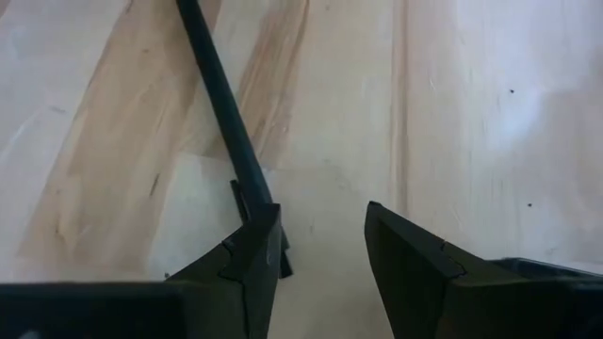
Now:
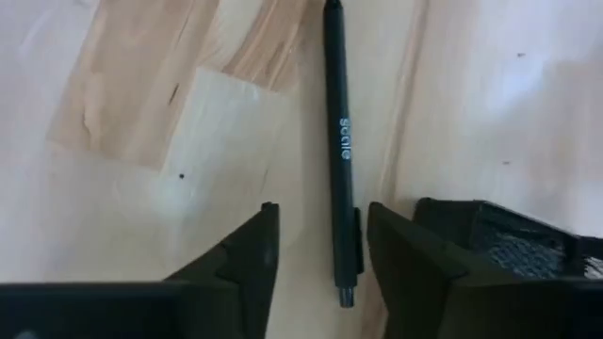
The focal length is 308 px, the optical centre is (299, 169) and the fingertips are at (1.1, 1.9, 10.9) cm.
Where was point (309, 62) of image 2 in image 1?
[295, 129]
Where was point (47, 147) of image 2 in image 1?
[17, 263]
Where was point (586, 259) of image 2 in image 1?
out of view
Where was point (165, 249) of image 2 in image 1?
out of view
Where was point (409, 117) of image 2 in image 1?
[409, 175]
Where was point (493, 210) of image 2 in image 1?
[531, 267]
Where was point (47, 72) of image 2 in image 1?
[22, 184]
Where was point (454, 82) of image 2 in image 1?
[450, 128]
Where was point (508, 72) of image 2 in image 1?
[504, 110]
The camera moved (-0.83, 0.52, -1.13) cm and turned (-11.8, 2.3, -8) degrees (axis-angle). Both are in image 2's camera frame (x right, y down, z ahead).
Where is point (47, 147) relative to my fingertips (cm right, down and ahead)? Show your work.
Same point in image 1: (17, 263)
Lens distortion: small
With the camera's turn undone = (17, 263) rotated by (11.8, -2.3, 8) degrees = (-4, 159)
Disparity in x = -4 - 47 = -51 px
Pixels from centre = -4 - 299 = -303 px
Depth = (focal length × move right - pixels from centre × move ahead) / disparity = (308 × (-0.83) - (-303) × (-1.13)) / (-51) = (-255.64 - 342.39) / (-51) = -598.03 / (-51) = 11.7 cm
Right of the camera = (x - centre x) × depth / focal length = (47 - 299) × 11.7 / 308 = -9.6 cm
Down from the camera = (y - centre y) × depth / focal length = (147 - 169) × 11.7 / 308 = -0.8 cm
Offset = (right, down, depth) - fingertips = (-9.6, -0.8, 11.7) - (1.1, 1.9, 10.9) = (-10.7, -2.7, 0.8) cm
Would the fingertips close on that exact spot? no
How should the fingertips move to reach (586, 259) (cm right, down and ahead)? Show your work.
Same point in image 1: out of view, so can't triangulate
Depth by eye ≈ 13.5 cm
Right of the camera ≈ 12.8 cm
Down from the camera ≈ 4.0 cm
Offset = (right, down, depth) - fingertips = (12.8, 4.0, 13.5) - (1.1, 1.9, 10.9) = (11.7, 2.1, 2.6) cm
Would the fingertips close on that exact spot? no
